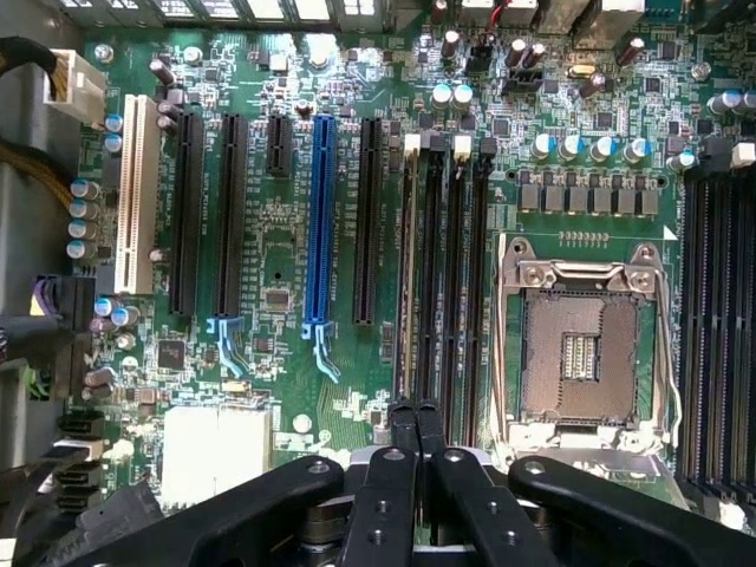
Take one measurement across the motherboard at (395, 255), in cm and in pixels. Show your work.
Real size ≈ 27.0 cm
Opposite edges: (70, 255), (683, 255)
Apparent size = 683 - 70 = 613 px
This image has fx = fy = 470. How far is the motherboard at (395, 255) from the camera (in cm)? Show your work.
Depth = focal length · real size / apparent size = 470 · 27.0 / 613 = 20.7 cm
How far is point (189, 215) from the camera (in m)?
0.206
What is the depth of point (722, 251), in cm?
20.0
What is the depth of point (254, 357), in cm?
20.9
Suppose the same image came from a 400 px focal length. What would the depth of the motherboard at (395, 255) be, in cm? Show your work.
Depth = focal length · real size / apparent size = 400 · 27.0 / 613 = 17.6 cm
